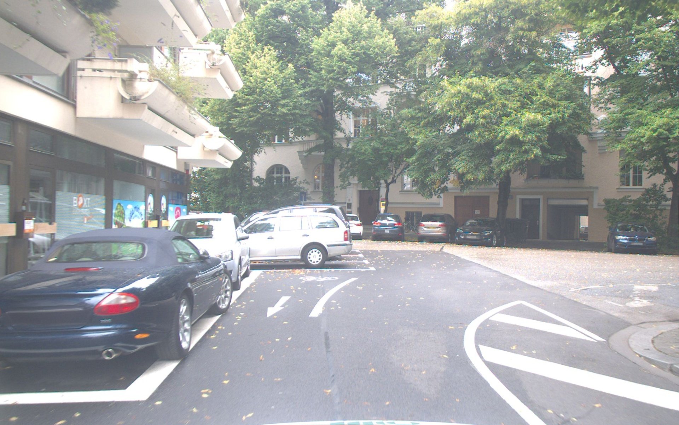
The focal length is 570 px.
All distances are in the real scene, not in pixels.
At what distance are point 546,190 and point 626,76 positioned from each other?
369 inches

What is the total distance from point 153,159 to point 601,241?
26840mm

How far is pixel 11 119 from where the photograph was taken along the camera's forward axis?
31.0 ft

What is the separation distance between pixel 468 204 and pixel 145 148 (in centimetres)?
2727

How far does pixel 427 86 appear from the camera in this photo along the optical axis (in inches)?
1194

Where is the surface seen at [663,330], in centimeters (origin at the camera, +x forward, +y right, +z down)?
(790, 440, 160)

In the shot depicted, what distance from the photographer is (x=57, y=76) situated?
316 inches

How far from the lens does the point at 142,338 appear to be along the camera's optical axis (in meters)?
4.91

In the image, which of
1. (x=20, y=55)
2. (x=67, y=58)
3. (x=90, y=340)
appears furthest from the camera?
(x=67, y=58)

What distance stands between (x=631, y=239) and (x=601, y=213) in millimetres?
11137

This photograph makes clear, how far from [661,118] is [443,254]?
35.7ft

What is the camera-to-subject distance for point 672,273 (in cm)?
1541

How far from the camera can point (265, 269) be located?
50.5ft

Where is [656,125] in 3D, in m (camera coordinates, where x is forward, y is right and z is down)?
(22.73, 12.41, -3.17)

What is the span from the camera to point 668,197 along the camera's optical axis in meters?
28.6

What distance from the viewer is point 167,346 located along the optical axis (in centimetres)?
548

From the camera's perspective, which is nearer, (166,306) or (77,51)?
(166,306)

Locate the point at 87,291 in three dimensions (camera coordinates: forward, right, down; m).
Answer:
(4.82, -2.18, 0.66)

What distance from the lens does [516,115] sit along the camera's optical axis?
26124 millimetres

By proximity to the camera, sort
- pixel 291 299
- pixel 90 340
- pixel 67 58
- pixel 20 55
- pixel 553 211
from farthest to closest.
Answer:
pixel 553 211
pixel 291 299
pixel 67 58
pixel 20 55
pixel 90 340

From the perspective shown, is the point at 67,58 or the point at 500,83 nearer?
the point at 67,58

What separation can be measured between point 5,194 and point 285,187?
28619 mm

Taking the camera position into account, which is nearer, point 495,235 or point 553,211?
point 495,235
